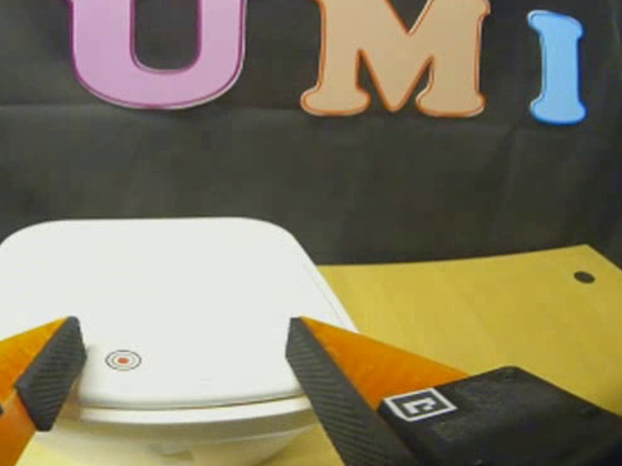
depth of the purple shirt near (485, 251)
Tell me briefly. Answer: I can't find the purple shirt in this picture.
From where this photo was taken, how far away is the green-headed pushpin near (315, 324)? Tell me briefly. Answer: I can't see the green-headed pushpin here.
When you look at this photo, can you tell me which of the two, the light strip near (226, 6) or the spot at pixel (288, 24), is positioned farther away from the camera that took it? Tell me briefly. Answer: The camera can't see the light strip from here.
Quick check: how far is the spot at pixel (0, 147) from the white bin near (153, 326)? Tell me briefly. Answer: 24.5 in
Distance from camera to the spot at pixel (528, 80): does it exceed 20 in? Write 1 for yes and 0 for no. Answer: 1
